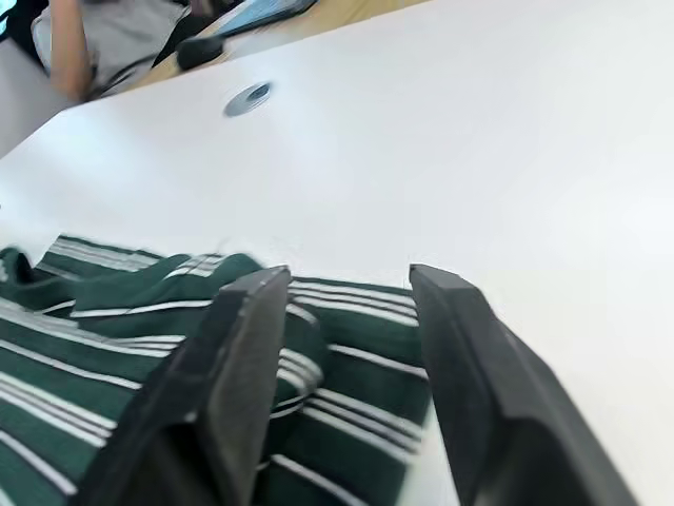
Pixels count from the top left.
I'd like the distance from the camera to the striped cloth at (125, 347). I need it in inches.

7

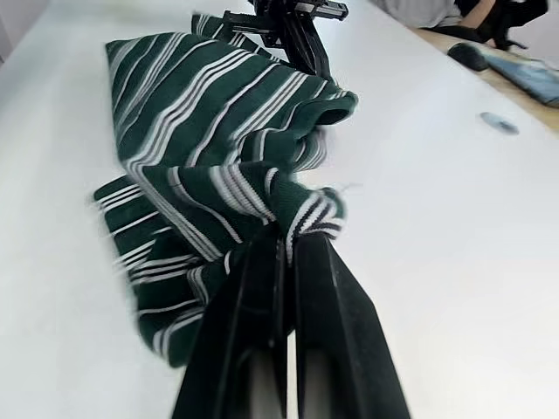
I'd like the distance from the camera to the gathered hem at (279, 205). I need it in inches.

3

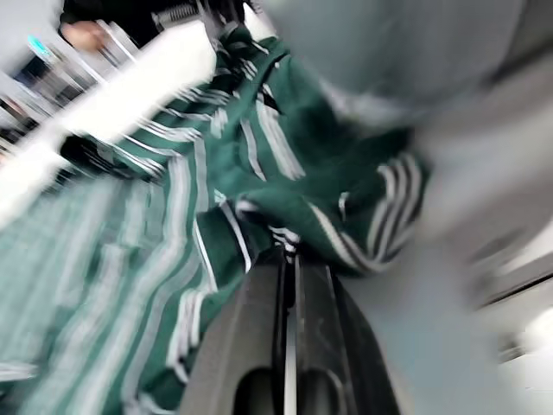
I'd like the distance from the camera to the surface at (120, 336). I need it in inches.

5

